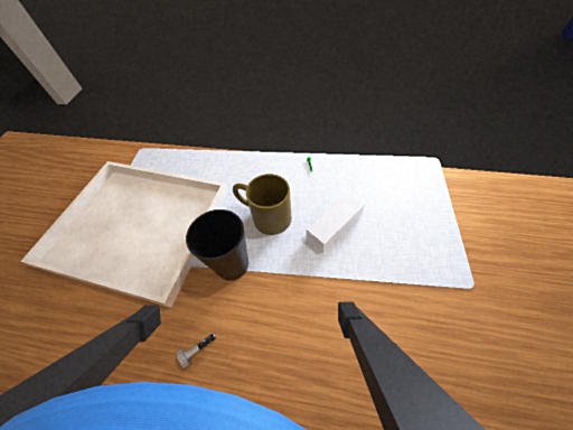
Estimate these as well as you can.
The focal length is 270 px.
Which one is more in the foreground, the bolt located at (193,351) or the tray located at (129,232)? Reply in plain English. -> That would be the bolt.
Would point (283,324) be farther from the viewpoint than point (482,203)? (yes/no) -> no
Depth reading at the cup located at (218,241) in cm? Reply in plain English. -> The camera is 40.9 centimeters from the cup located at (218,241).
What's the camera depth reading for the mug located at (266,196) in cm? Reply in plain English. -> 46.9 centimeters.
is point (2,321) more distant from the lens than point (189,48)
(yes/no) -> no
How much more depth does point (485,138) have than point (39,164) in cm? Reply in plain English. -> Depth difference is 99.0 centimeters.
